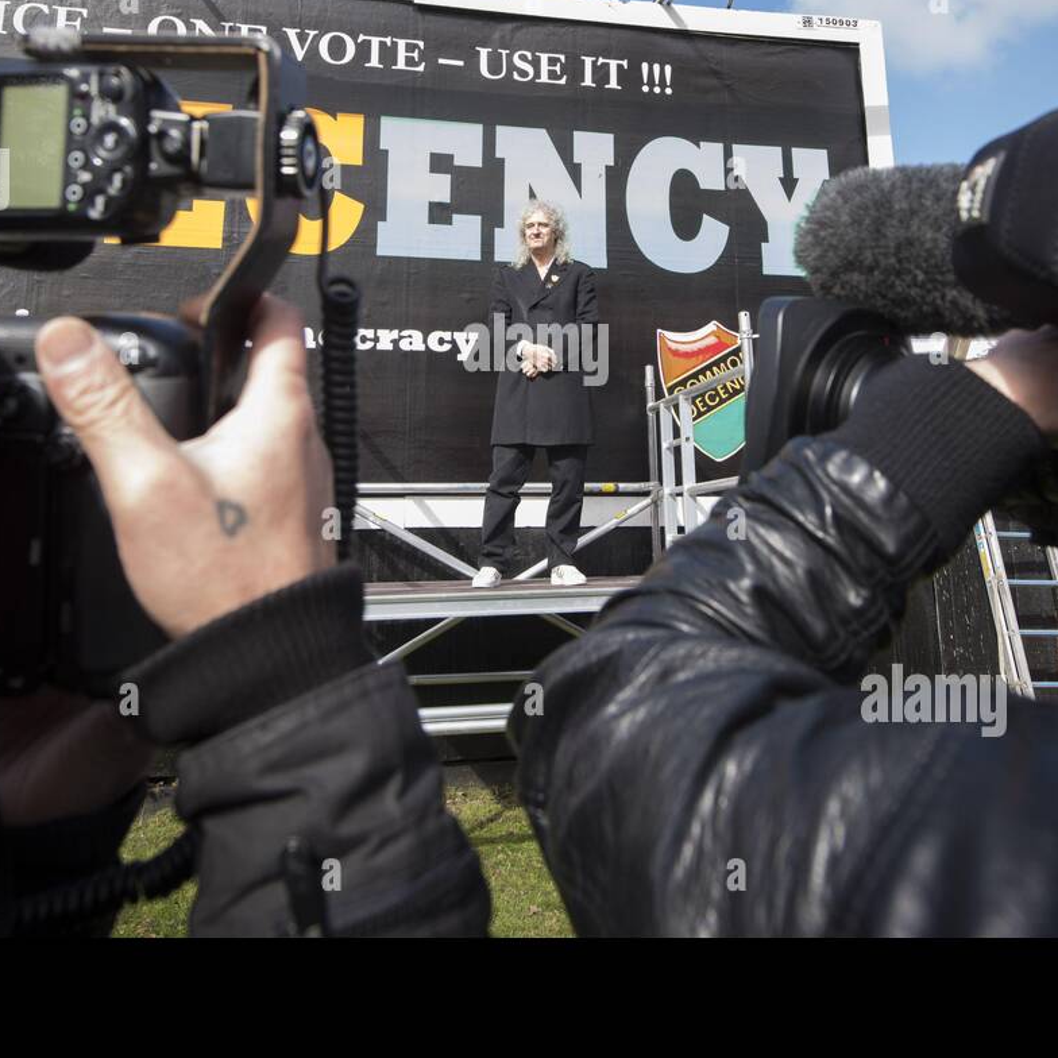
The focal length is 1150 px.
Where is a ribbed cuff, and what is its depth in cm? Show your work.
Location: (254, 659)
Endpoints: (139, 717), (365, 602)
Size in pixels = √((365 − 139)² + (717 − 602)²) = 254 px
True size ≈ 11.1 cm
Depth = focal length × true size ÷ size in pixels = 1150 × 11.1 ÷ 254 = 50.3 cm
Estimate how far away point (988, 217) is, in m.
0.603
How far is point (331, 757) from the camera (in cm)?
49.7
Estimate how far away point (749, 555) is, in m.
0.569
